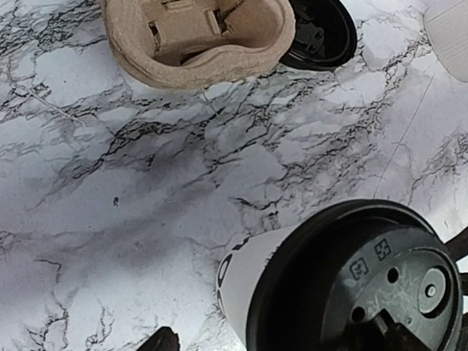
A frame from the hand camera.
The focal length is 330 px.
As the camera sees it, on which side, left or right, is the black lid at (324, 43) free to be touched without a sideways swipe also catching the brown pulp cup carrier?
right
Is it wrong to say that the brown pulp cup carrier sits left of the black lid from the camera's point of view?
no
